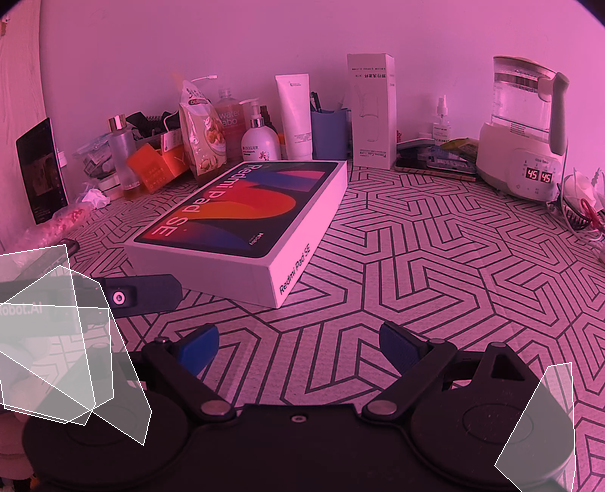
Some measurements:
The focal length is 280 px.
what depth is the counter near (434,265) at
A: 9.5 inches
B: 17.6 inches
A
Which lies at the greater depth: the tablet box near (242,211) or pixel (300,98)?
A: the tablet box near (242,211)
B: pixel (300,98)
B
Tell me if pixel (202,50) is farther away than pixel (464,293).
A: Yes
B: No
A
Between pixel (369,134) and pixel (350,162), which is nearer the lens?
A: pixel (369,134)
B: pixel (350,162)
A
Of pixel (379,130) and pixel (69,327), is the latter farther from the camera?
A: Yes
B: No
B
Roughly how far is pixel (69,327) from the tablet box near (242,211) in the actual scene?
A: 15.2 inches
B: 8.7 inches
B
